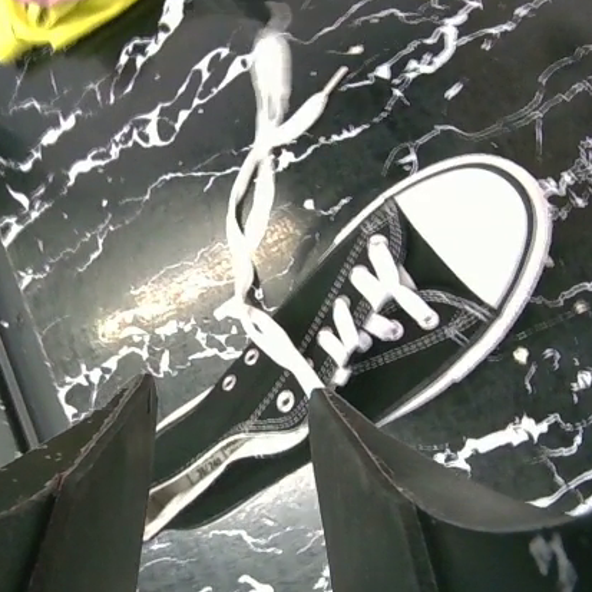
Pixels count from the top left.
Q: Give a pixel on the shoe, and its distance along the optical axis in inches. It may not be in the frame, in which case answer 'missing'.
A: 440,307, 10.0 inches
